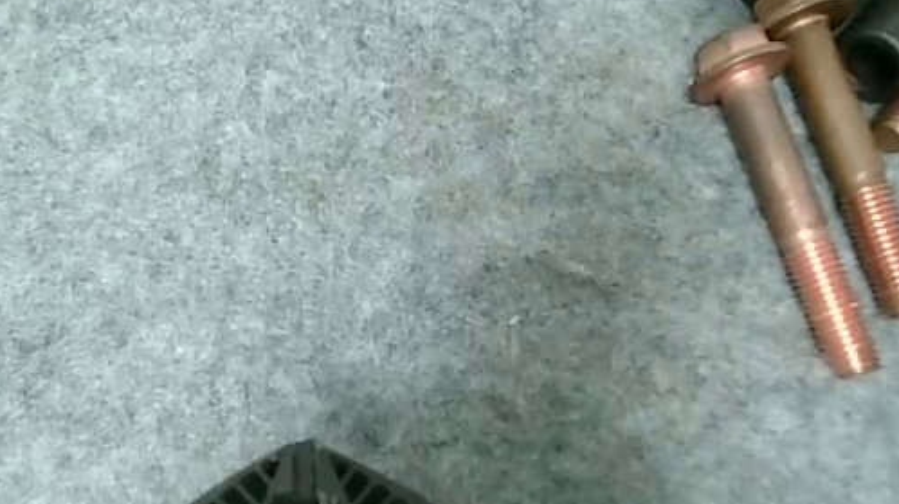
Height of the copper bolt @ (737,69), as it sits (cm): 1.5
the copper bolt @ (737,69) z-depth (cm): 17.0
